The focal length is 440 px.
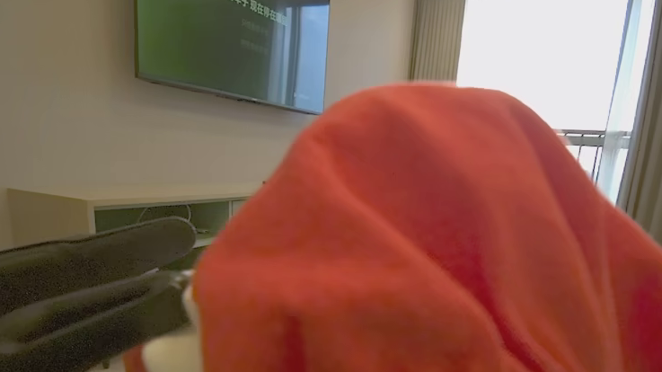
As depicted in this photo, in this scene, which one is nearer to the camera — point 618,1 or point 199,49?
point 199,49

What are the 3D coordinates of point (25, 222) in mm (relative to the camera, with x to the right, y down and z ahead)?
(-899, 109, 1317)

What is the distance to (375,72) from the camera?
10.712 ft

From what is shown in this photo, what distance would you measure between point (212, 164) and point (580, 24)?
2.915 meters

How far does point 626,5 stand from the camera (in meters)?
3.175

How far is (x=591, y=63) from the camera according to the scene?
332.5 centimetres

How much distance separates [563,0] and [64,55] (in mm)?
3354

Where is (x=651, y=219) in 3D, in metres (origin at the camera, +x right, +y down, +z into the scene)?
(2.171, 0.228, 2.948)

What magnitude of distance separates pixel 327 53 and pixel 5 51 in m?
1.634

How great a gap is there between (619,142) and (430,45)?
157.2 cm

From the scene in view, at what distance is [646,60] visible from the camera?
3.021 m

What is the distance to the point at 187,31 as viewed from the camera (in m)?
1.761

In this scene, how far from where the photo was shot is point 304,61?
2.394 metres

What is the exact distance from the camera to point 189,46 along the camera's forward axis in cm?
177.1

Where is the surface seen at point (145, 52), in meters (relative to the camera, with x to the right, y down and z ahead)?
(-0.644, -0.457, 1.617)

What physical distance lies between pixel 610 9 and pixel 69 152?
11.629 feet

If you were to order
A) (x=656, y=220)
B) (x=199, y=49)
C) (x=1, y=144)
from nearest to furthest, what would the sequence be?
(x=1, y=144), (x=199, y=49), (x=656, y=220)

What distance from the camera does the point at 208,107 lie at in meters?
1.988

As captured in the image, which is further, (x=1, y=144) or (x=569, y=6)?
(x=569, y=6)

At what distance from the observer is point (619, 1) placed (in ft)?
10.615

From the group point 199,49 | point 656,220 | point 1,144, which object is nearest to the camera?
point 1,144

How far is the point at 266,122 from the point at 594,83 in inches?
98.70
